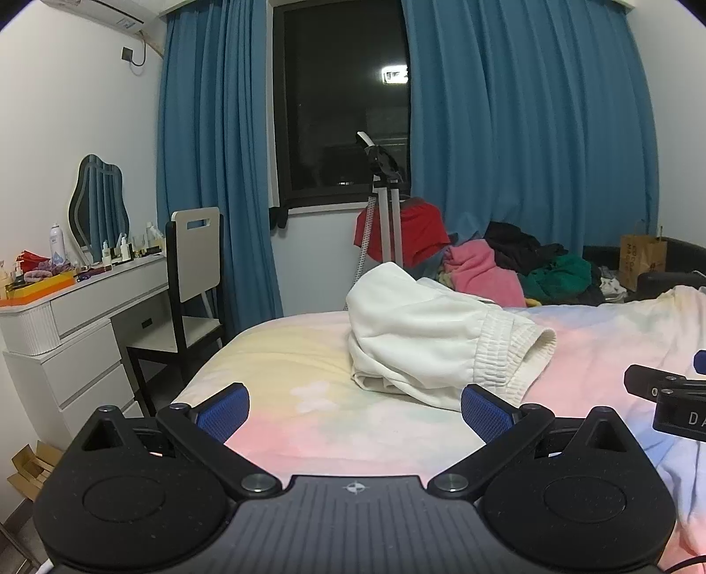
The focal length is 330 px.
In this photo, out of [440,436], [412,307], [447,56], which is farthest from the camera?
[447,56]

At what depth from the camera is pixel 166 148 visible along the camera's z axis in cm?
171.5

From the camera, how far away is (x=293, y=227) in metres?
1.934

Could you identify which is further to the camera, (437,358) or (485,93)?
(485,93)

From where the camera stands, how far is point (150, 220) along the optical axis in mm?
1771

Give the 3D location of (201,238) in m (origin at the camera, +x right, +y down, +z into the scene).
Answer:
(-0.682, -0.309, 1.320)

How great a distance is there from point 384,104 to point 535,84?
3.134ft

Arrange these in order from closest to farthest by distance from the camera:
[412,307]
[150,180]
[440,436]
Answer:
1. [440,436]
2. [412,307]
3. [150,180]

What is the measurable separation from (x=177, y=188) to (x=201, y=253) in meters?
0.853

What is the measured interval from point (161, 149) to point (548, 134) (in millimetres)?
2440

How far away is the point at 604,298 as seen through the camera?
3.866ft

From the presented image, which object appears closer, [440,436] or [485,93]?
[440,436]

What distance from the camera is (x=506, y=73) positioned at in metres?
1.429

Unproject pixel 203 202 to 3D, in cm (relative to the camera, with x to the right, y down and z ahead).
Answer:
(-95.8, -66.5, 184.0)

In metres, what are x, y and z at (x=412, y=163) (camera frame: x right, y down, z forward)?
(0.306, -0.786, 1.647)

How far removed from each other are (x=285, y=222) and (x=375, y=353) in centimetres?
157.6

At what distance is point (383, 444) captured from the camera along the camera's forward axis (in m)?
0.387

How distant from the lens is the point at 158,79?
1.537m

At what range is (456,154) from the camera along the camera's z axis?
161.9 centimetres

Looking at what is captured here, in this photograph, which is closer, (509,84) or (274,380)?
(274,380)

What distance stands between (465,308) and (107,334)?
4.155ft

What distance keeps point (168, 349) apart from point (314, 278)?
3.253 ft

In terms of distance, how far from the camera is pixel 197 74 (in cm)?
156.8
